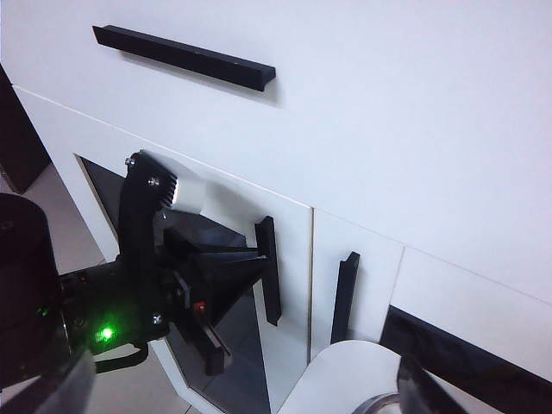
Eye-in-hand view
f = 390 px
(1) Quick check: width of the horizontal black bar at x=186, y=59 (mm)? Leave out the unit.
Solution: 15
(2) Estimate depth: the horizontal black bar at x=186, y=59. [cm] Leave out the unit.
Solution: 24.3
